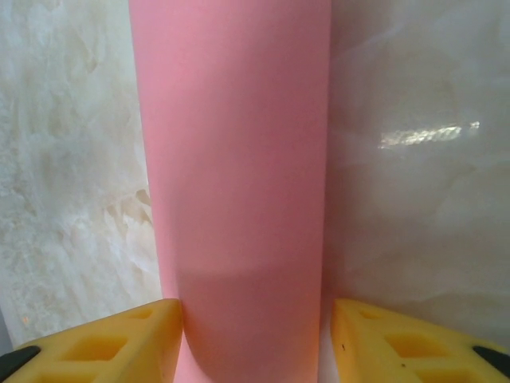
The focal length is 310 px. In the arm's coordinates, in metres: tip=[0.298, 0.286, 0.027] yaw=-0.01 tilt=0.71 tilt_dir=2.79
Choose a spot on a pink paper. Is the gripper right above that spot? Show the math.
Pink paper: at (233, 71)
Going straight down, the gripper lands at: (257, 313)
Error right in the image ~ 0.000 m
Error up in the image ~ 0.067 m
Image right, in the arm's axes = (cos(yaw), sin(yaw)) = (cos(-0.01), sin(-0.01)) = (1.000, -0.010)
Image up, in the arm's axes = (-sin(yaw), cos(yaw)) = (0.010, 1.000)
Move = error right * image right + error up * image up = 0.000 * (1.000, -0.010) + 0.067 * (0.010, 1.000) = (0.001, 0.067) m
Target = tip + move = (0.298, 0.286) + (0.001, 0.067) = (0.299, 0.353) m
Distance to move = sqrt(0.001**2 + 0.067**2) = 0.067 m
Lined up (within 0.02 m)? 0.067 >= 0.02, so no
